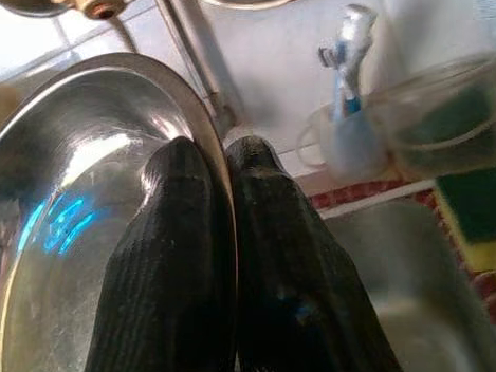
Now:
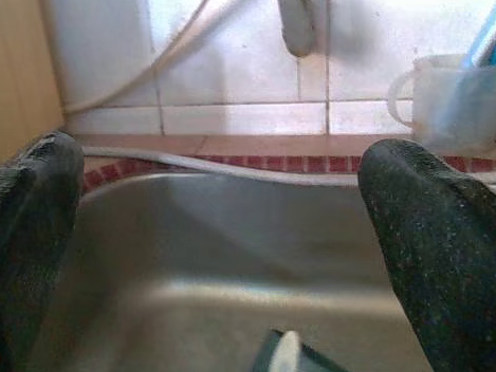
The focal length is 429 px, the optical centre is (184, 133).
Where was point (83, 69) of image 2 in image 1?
hidden
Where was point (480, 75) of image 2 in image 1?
[348, 122]
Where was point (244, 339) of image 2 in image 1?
hidden
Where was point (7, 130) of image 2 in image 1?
hidden
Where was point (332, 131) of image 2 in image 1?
hidden
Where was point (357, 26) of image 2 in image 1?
[262, 100]
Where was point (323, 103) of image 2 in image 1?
hidden
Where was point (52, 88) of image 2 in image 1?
hidden
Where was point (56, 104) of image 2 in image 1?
hidden
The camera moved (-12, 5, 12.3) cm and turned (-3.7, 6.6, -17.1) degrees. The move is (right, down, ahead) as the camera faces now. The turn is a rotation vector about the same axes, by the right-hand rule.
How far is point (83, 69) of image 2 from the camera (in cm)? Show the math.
In image 1: hidden, so can't triangulate
Estimated depth ≈ 51.5 cm
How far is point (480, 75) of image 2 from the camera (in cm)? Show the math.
In image 1: (348, 122)
Lens distortion: small
With the camera's turn undone = (348, 122) rotated by (3.7, -6.6, 17.1) degrees = (294, 135)
Disparity in x = 294 - 480 = -186 px
Pixels from centre = 294 - 184 = 110 px
Depth = (focal length · move right - pixels from centre · move ahead) / disparity = (429 · (-12) - 110 · 12.3) / (-186) = (-5148 - 1353) / (-186) = -6501 / (-186) = 35.0 cm
